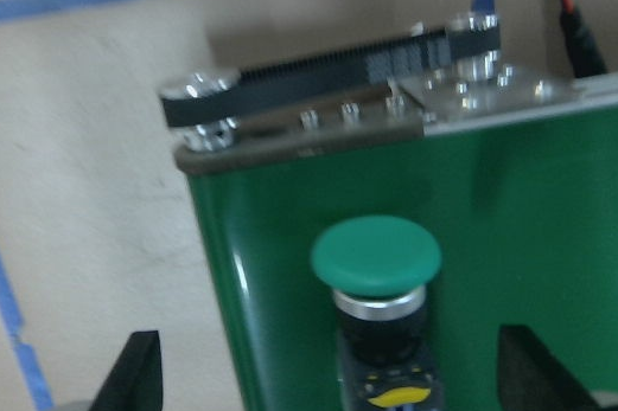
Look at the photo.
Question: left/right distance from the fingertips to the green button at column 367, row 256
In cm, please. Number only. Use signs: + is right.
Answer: 1.5

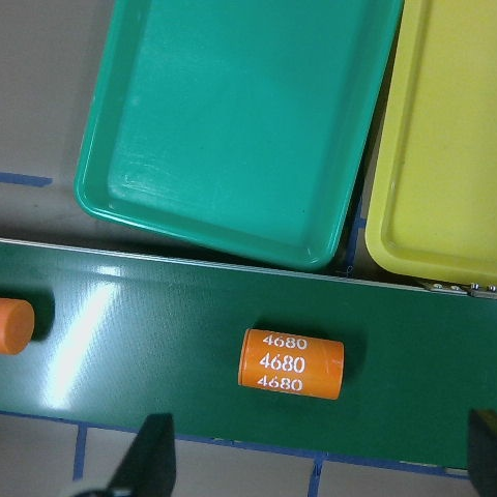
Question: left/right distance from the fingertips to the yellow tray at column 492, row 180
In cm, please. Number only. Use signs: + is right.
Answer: 18.8

